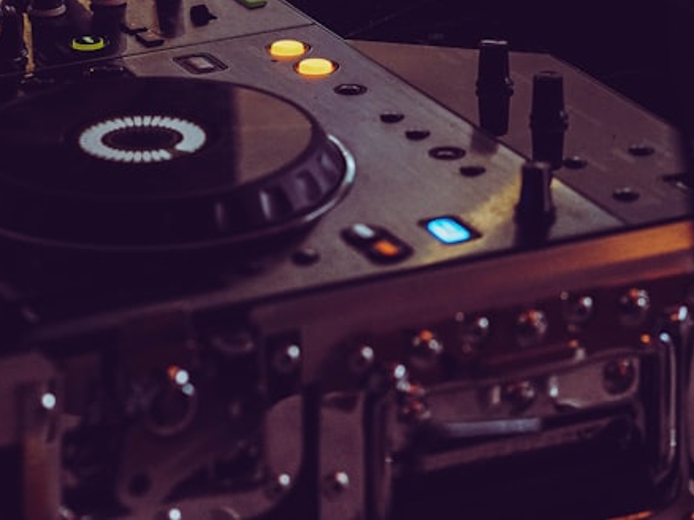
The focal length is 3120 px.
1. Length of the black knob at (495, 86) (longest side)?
3.5 centimeters.
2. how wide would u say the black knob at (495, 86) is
1.3 centimeters.
